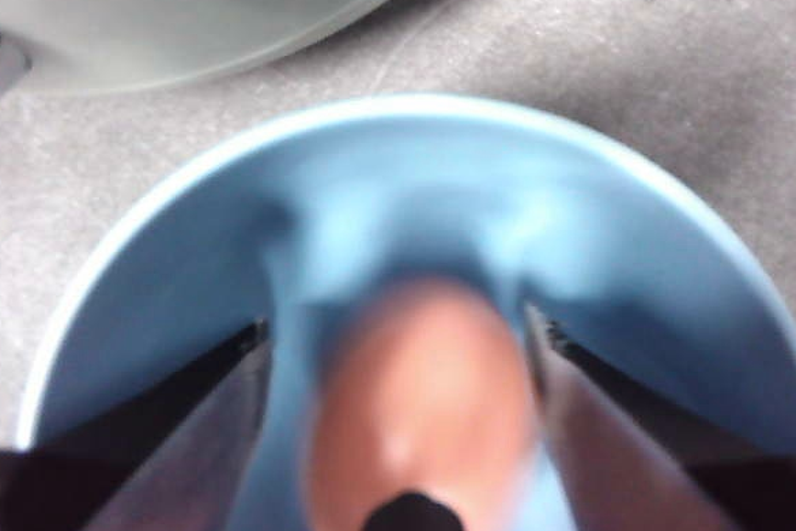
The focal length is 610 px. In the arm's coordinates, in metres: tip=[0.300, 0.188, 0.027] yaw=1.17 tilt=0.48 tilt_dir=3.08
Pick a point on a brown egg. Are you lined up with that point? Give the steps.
Brown egg: at (427, 409)
Where the gripper would land: (403, 335)
Offset right in the image ≈ 0.009 m
Offset up in the image ≈ -0.010 m
Image right, in the arm's axes = (cos(yaw), sin(yaw)) = (cos(1.17), sin(1.17)) = (0.390, 0.921)
Image up, in the arm's axes = (-sin(yaw), cos(yaw)) = (-0.921, 0.390)
Move = offset right × image right + offset up × image up = 0.009 × (0.390, 0.921) + (-0.010) × (-0.921, 0.390) = (0.013, 0.004) m
New position = tip + move = (0.300, 0.188) + (0.013, 0.004) = (0.313, 0.192) m
Length of the move = √(0.013² + 0.004²) = 0.014 m
Lined up (within 0.02 m)? 0.014 < 0.02, so yes
